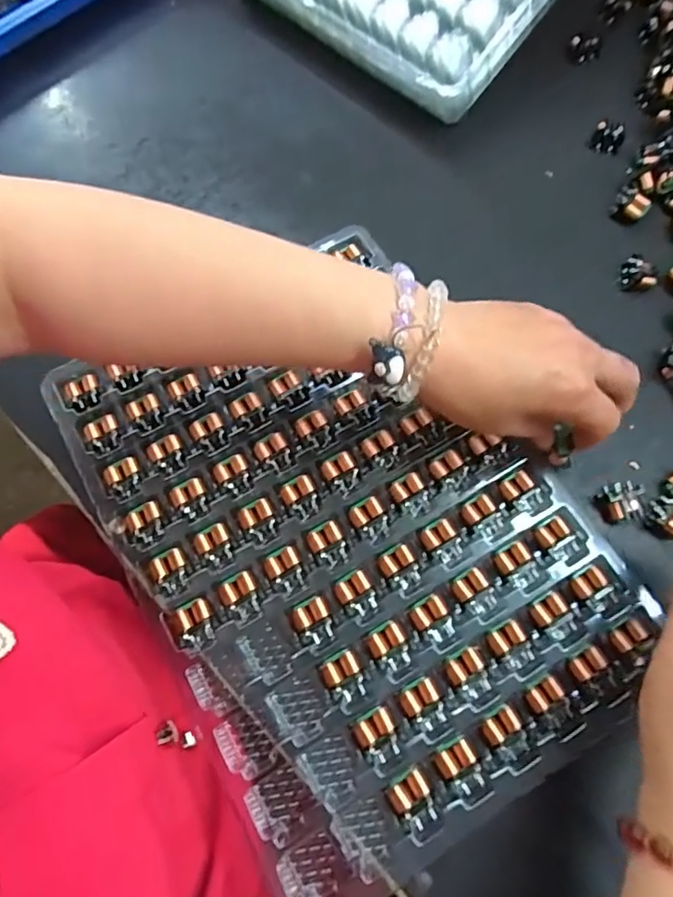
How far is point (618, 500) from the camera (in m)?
0.306
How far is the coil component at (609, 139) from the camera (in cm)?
40.5
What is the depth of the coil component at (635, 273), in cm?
36.5
